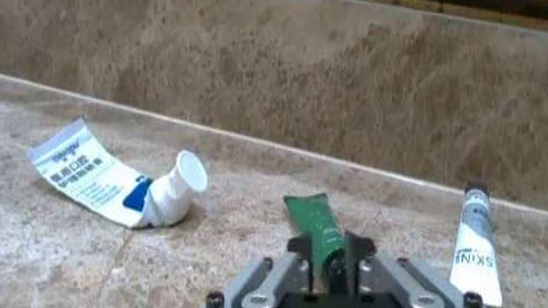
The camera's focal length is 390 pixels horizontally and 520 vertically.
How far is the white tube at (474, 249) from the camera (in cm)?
27.3
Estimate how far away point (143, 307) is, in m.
0.228
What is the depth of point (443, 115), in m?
0.358
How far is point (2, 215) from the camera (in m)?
0.279
